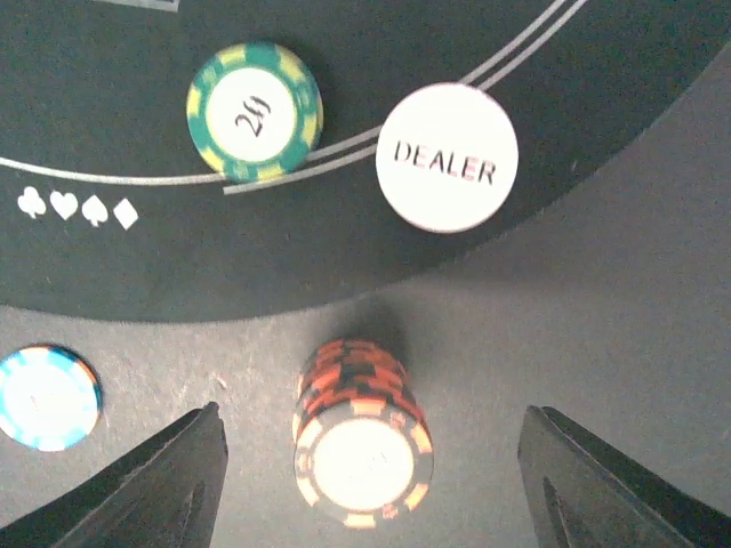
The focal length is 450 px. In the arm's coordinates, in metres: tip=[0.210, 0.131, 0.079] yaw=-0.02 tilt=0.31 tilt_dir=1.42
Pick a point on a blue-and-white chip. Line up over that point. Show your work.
Blue-and-white chip: pixel (49, 388)
Going straight down, the gripper lands at: (366, 360)
Gap right in the picture: about -0.117 m
Gap up in the picture: about -0.017 m
Picture right, in the arm's axes = (cos(yaw), sin(yaw)) = (cos(-0.02), sin(-0.02)) = (1.000, -0.020)
Picture up, in the arm's axes = (-sin(yaw), cos(yaw)) = (0.020, 1.000)
Move = gap right * picture right + gap up * picture up = -0.117 * (1.000, -0.020) + (-0.017) * (0.020, 1.000) = (-0.117, -0.015) m
Goal = tip + move = (0.210, 0.131) + (-0.117, -0.015) = (0.093, 0.116) m
Distance to move = sqrt((-0.117)^2 + (-0.015)^2) = 0.118 m
Lined up before moving (within 0.02 m)? 0.118 >= 0.02, so no
